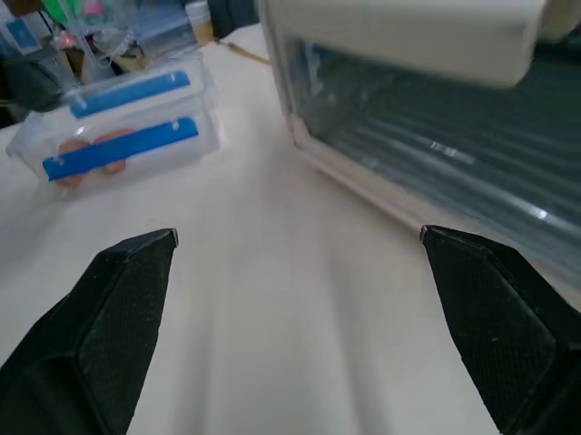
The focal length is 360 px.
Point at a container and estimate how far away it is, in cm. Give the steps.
Position in the image: (118, 130)
Edge pixels: (22, 159), (205, 105)
Apparent size = √((205 - 22)² + (159 - 105)²) = 191 px
Physical size ≈ 18.4 cm
Depth = focal length × physical size / apparent size = 360 × 18.4 / 191 = 34.7 cm
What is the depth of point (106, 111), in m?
0.45
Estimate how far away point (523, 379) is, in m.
0.06
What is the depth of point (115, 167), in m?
0.40
